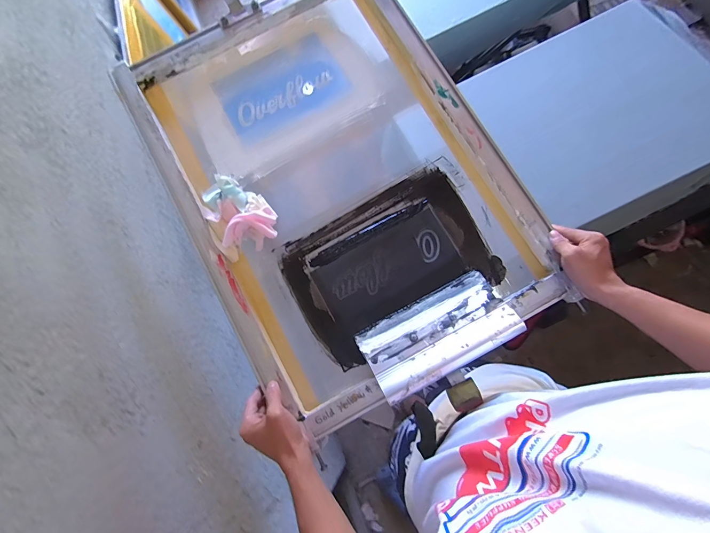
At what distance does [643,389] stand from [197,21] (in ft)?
8.799

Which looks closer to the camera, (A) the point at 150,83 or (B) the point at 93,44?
(A) the point at 150,83

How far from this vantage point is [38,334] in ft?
1.359

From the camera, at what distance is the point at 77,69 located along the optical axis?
2.575 feet

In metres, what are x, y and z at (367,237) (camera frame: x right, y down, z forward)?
(0.021, -0.050, 0.568)

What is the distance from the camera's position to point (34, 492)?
0.335m

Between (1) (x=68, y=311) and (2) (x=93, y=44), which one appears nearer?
(1) (x=68, y=311)

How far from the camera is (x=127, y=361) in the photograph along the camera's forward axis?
526 millimetres

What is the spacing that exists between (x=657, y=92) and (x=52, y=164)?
133.7cm

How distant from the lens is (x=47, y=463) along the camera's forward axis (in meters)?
0.357

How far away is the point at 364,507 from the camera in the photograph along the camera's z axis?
1.290 meters

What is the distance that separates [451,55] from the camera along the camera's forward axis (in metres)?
1.506

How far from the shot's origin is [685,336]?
0.422 m

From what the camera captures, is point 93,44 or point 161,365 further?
point 93,44

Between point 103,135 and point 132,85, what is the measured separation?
9.23 inches

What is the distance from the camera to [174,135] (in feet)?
2.006

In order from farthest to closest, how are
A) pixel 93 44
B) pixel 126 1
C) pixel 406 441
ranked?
pixel 126 1
pixel 93 44
pixel 406 441

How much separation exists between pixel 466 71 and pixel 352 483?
187.3 centimetres

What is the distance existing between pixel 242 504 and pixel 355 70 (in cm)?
84.7

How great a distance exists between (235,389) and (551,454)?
708 millimetres

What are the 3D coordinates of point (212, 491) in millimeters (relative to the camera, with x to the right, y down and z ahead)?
(-245, 387, 564)

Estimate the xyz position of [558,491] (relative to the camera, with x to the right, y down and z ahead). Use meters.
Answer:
(0.164, 0.181, 0.265)

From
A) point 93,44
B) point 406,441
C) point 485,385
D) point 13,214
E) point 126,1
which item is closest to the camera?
point 13,214
